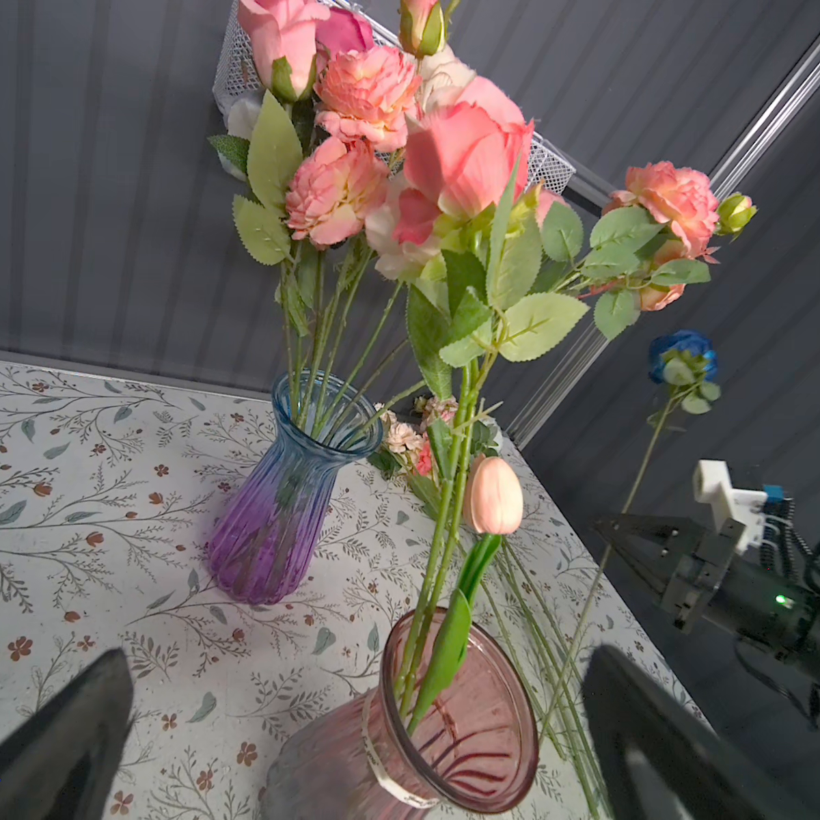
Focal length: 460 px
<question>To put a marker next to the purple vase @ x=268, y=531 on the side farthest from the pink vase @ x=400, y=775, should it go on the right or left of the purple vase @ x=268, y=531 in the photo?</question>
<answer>left</answer>
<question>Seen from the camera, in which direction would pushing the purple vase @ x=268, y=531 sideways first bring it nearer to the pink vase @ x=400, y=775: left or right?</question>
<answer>right</answer>
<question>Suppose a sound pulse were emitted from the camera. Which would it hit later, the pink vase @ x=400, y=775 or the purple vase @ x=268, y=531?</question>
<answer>the purple vase</answer>
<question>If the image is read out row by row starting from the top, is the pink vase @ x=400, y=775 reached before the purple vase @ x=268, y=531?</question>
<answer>no</answer>
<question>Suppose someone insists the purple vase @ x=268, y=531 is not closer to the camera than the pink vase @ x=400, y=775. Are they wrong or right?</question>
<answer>right</answer>
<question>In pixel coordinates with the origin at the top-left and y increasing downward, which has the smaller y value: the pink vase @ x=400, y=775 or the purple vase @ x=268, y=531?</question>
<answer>the purple vase</answer>
